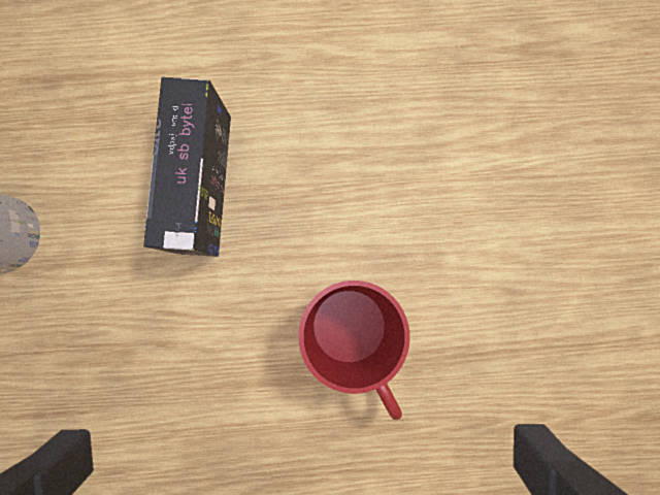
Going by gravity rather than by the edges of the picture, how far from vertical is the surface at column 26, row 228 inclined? 1°
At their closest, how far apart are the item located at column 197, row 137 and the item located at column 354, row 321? 3.8 inches
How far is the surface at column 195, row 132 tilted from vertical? 90°
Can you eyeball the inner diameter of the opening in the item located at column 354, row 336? 2.9 inches
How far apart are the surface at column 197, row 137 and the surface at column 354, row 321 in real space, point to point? 8.1 inches
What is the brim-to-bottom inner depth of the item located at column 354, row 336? 3.1 inches
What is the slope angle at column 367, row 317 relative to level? 0°
